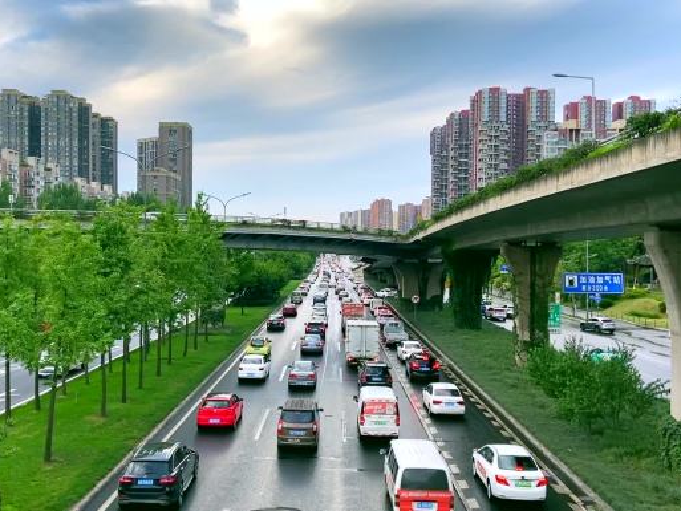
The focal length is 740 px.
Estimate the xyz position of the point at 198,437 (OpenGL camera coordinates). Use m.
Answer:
(-4.72, -6.04, -24.58)

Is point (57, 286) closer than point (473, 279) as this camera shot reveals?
Yes

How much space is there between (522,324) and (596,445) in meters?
19.6

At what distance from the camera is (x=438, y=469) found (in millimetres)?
16040

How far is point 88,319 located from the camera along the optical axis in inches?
867

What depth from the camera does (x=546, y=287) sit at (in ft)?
136

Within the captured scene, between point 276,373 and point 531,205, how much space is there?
16.8 metres

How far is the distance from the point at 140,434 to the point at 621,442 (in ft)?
49.6

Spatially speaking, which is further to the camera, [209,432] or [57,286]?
[209,432]

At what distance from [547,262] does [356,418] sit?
18.1 m

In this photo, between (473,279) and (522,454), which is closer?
(522,454)

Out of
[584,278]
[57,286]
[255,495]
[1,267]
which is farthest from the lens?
[584,278]

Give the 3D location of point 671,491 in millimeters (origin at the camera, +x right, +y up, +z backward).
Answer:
(7835, -5605, -17836)

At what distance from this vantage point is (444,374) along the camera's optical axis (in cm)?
3924

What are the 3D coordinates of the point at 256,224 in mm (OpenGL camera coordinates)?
(-7577, 2763, -67149)

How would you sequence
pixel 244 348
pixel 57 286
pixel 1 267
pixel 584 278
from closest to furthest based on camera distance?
pixel 57 286 → pixel 1 267 → pixel 584 278 → pixel 244 348

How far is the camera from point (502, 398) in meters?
30.8

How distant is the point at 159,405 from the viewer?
94.4 ft

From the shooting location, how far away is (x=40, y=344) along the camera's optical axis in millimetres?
20956

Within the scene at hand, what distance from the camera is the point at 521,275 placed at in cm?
4298

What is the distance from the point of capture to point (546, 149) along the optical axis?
256 feet

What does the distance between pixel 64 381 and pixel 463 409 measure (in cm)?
1594

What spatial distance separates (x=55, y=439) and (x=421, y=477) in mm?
12474
